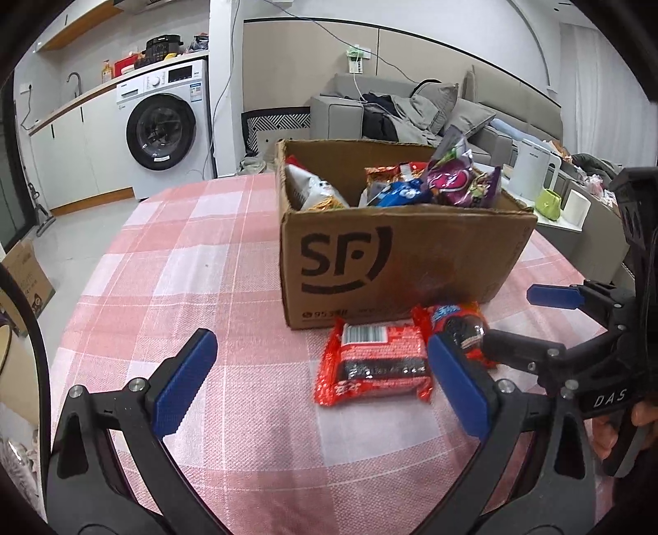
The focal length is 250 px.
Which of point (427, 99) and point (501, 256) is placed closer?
point (501, 256)

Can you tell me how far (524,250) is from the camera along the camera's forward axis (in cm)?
33.5

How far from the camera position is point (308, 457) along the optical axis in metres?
0.132

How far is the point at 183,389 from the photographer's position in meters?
0.072

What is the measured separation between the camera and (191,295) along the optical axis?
0.246m

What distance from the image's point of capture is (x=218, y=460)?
0.122m

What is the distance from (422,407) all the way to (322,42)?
103.00 inches

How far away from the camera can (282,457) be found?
0.131m

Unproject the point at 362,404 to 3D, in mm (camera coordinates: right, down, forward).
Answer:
(30, 109, 165)

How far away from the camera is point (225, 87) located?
130.8cm

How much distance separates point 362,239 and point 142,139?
6.539 ft

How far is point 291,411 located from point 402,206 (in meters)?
0.162

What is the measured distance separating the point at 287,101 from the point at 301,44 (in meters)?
0.602

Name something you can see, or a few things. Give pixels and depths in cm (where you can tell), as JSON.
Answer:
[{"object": "barcode", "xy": [364, 334], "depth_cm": 18.5}, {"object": "open cardboard box", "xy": [391, 255], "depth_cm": 17.3}, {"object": "washing machine", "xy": [164, 128], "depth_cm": 141.6}, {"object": "white kettle", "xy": [534, 169]}, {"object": "blue packet", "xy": [399, 194], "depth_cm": 18.3}, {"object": "purple bag", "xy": [448, 177], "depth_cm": 18.2}]

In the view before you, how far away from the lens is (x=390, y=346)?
17.6 cm

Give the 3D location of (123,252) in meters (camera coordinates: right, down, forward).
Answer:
(-0.302, -0.008, 0.299)

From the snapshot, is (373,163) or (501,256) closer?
(501,256)

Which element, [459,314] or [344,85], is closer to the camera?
[459,314]
